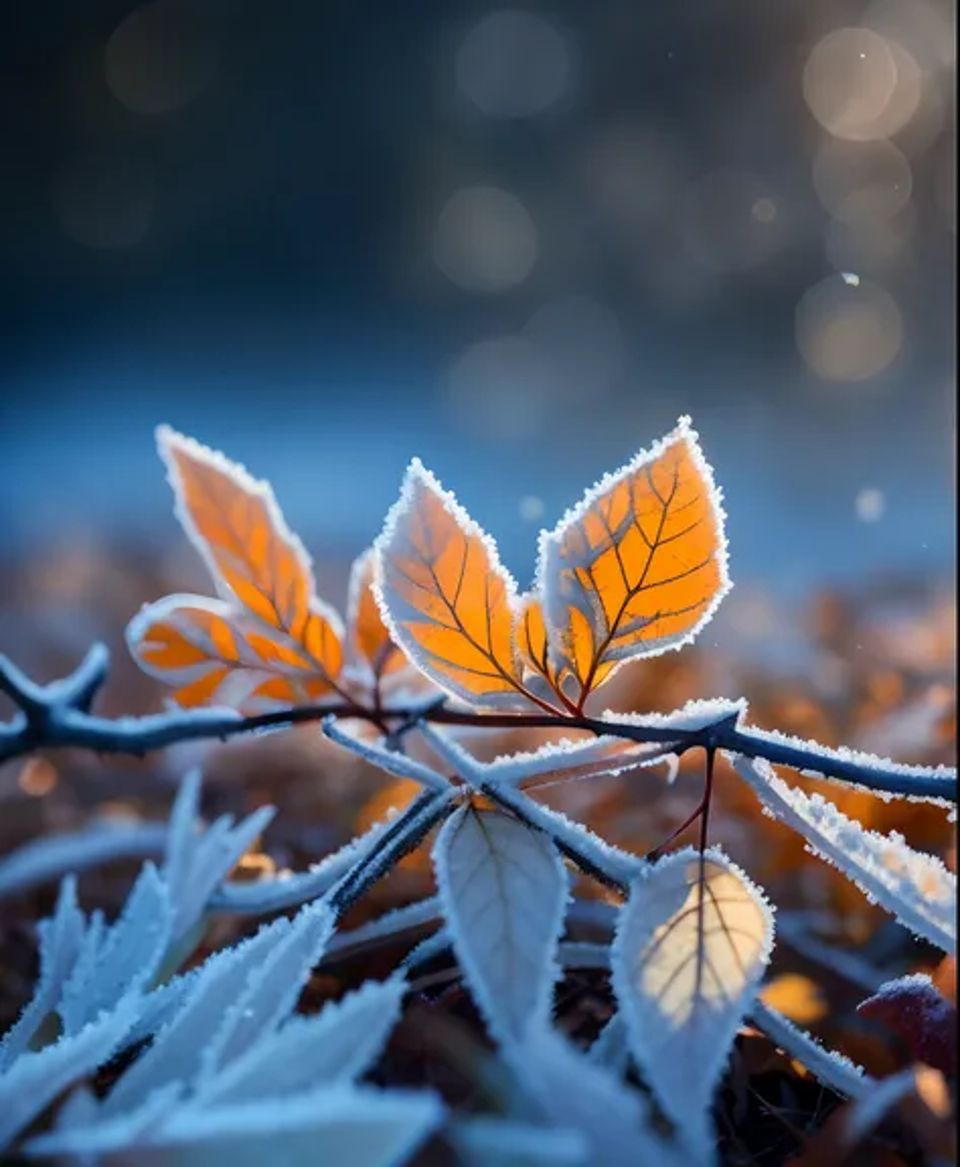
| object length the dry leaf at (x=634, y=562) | 0.044 m |
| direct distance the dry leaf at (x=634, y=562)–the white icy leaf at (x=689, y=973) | 0.064 m |
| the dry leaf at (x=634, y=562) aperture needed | 0.027 m |
